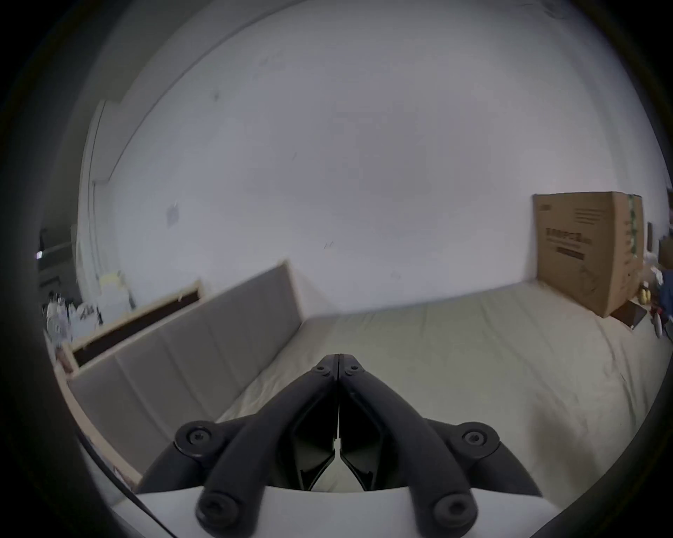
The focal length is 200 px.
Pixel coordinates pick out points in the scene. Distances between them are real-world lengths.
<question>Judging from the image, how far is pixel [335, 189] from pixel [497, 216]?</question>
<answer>910 mm.</answer>
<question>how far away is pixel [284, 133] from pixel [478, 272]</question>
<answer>1376 mm.</answer>
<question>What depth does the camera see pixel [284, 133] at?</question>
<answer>981 mm.</answer>
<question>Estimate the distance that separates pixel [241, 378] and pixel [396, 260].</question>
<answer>903 mm.</answer>
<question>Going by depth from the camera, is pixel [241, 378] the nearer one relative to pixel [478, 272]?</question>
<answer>Yes.</answer>
